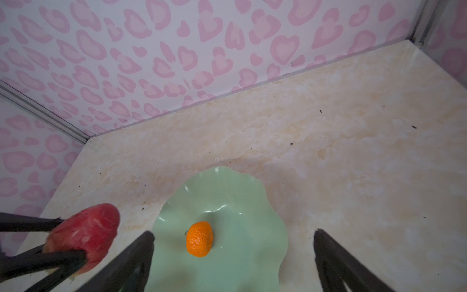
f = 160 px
<question>Which object has the greater depth, the red strawberry or the fruit bowl?</question>
<answer>The farther one is the fruit bowl.</answer>
<question>Does the small orange ball surpass 1.8 centimetres in width? (Y/N)</question>
<answer>Y.</answer>
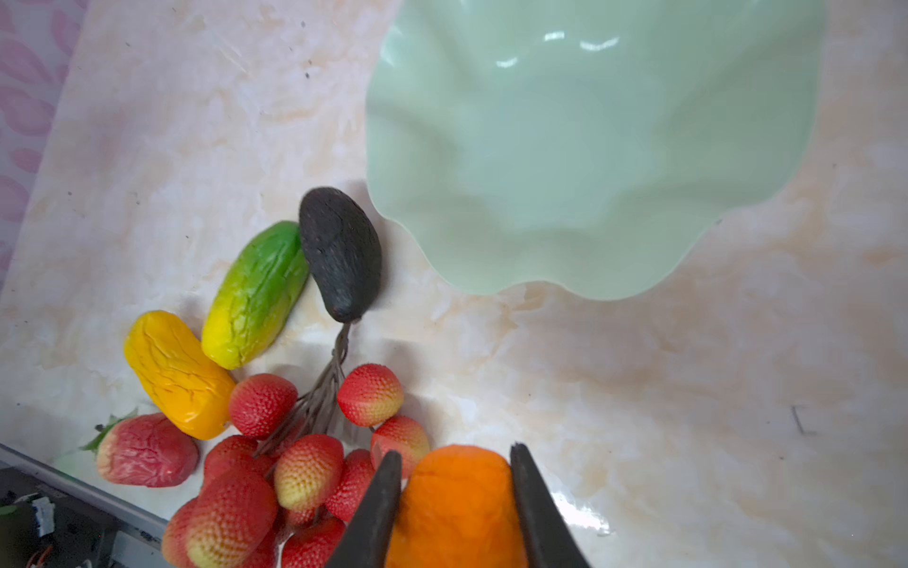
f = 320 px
<question>Which object has the greater depth, the yellow-orange gourd at column 187, row 385 or the red strawberry at column 370, row 395?</question>
<answer>The farther one is the yellow-orange gourd.</answer>
<question>Does the red strawberry at column 370, row 395 surpass 6 centimetres in width? (Y/N)</question>
<answer>N.</answer>
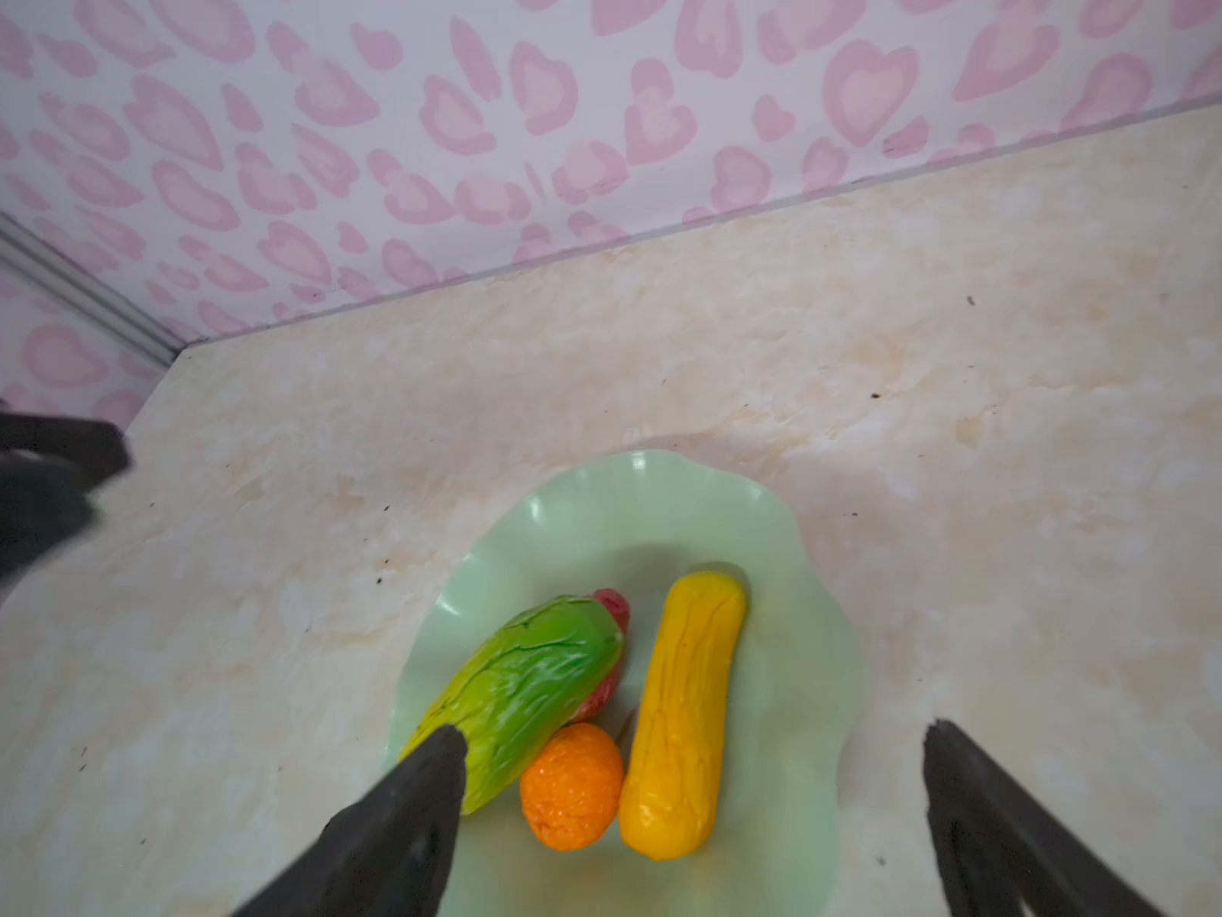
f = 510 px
<question>Which object has the greater depth, the yellow-orange gourd or the fruit bowl?</question>
<answer>The farther one is the fruit bowl.</answer>
<question>Does the yellow-orange gourd surpass 2 centimetres in width? (Y/N)</question>
<answer>Y.</answer>
